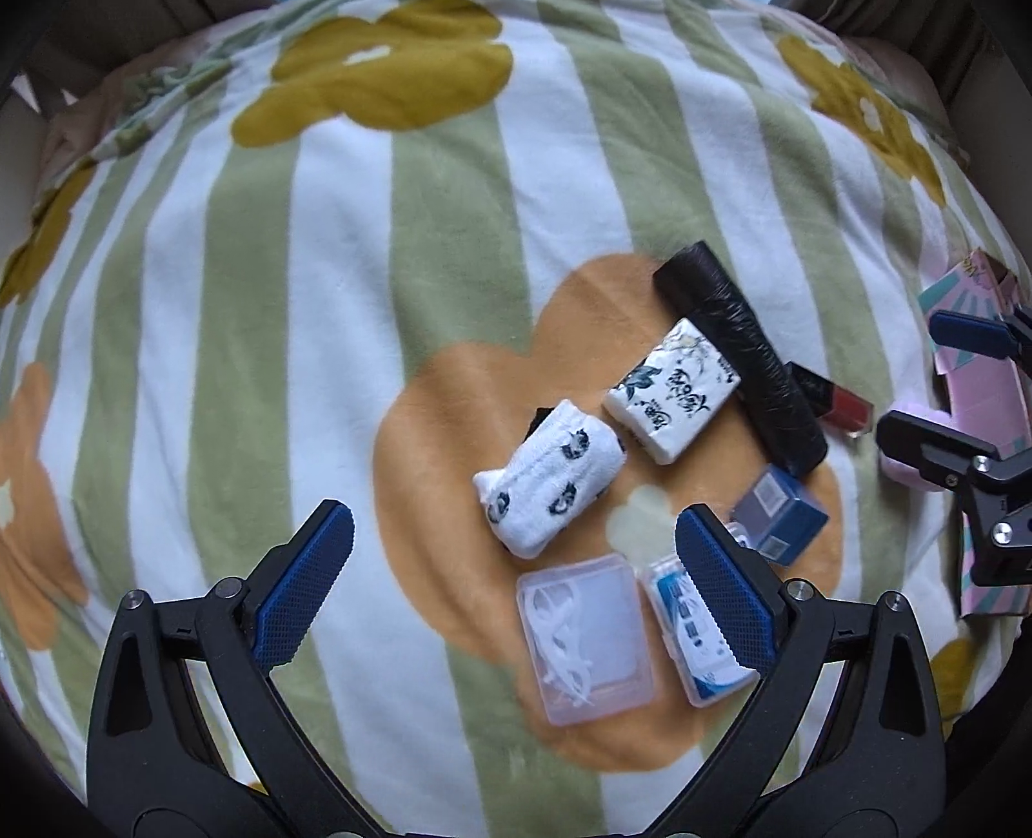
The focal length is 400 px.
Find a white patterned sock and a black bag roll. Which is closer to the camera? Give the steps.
White patterned sock: pixel (552, 481), depth ≈ 15.8 cm
Black bag roll: pixel (742, 358), depth ≈ 19.0 cm
Comparison: 15.8 < 19.0
Closer to the camera: white patterned sock
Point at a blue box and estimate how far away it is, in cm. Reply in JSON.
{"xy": [778, 516], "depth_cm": 15.8}
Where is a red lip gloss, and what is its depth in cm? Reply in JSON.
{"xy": [833, 400], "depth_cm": 19.1}
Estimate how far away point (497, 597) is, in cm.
17.0
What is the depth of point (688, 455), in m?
0.20
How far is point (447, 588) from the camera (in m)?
0.17
